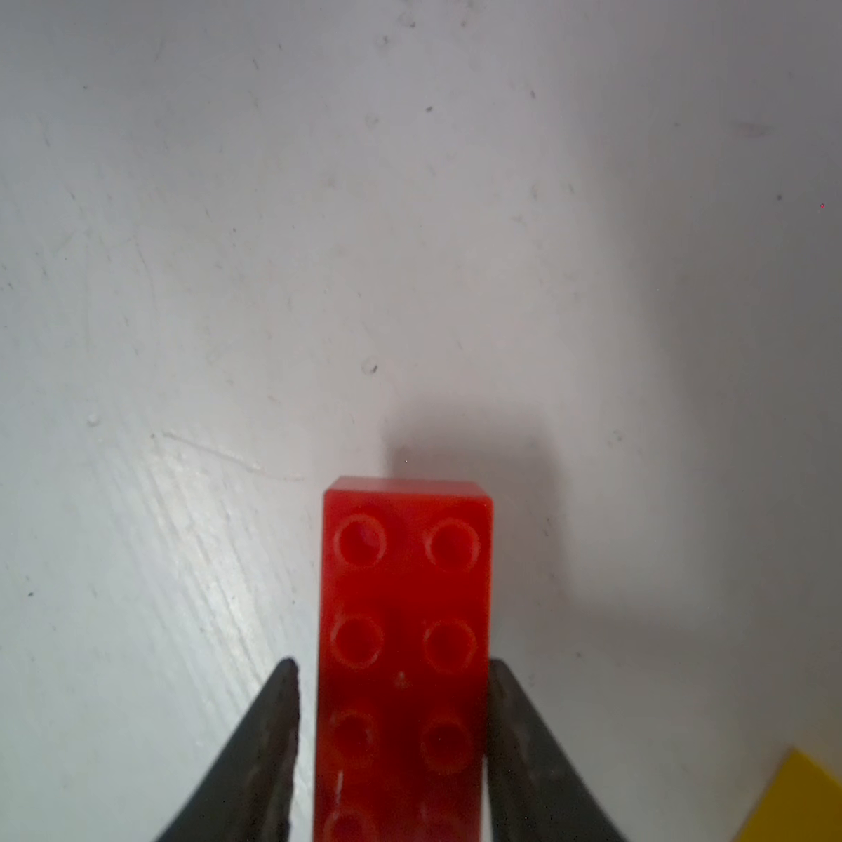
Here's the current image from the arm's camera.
Using the gripper's own axes, the move from the fingertips to the long red plastic brick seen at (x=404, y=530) is 3mm to the right, 35mm up and 3mm forward.
